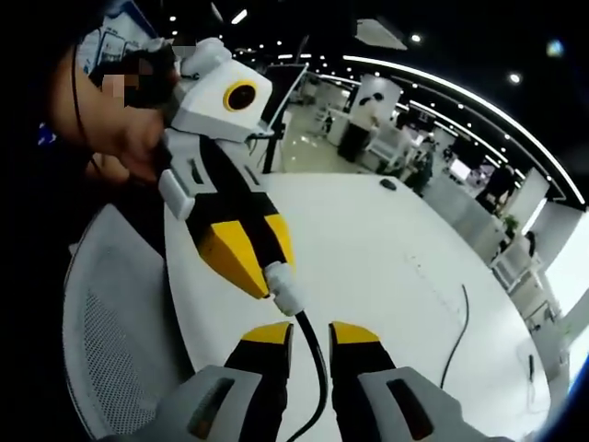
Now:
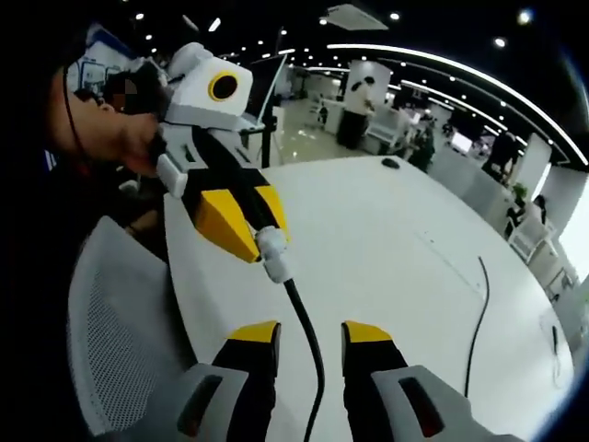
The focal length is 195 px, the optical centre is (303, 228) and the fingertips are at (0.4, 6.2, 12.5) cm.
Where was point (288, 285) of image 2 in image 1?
[299, 316]
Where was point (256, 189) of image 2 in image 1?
[266, 219]
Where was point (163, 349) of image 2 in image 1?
[157, 348]
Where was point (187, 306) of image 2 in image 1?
[182, 307]
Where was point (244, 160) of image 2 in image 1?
[253, 182]
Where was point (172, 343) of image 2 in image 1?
[166, 342]
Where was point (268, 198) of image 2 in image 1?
[277, 230]
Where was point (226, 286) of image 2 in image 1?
[222, 292]
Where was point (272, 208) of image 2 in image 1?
[281, 241]
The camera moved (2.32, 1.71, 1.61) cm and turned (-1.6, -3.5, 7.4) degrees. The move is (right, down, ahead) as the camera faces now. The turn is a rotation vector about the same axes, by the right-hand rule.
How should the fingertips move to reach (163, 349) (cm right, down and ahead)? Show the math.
Match in image 1: (157, 348)
Lens distortion: too large to triangulate
Depth ≈ 18.1 cm
Right of the camera ≈ -19.8 cm
Down from the camera ≈ 17.1 cm
Offset = (right, down, depth) − fingertips = (-19.8, 17.1, 18.1) − (0.4, 6.2, 12.5) = (-20.2, 10.9, 5.6) cm
Between the fingers? no
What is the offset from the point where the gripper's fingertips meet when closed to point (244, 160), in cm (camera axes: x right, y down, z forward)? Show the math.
Match in image 1: (253, 182)
Lens distortion: too large to triangulate
Depth ≈ 15.4 cm
Right of the camera ≈ -5.0 cm
Down from the camera ≈ -5.8 cm
Offset = (right, down, depth) − fingertips = (-5.0, -5.8, 15.4) − (0.4, 6.2, 12.5) = (-5.4, -12.0, 2.9) cm
Between the fingers? no
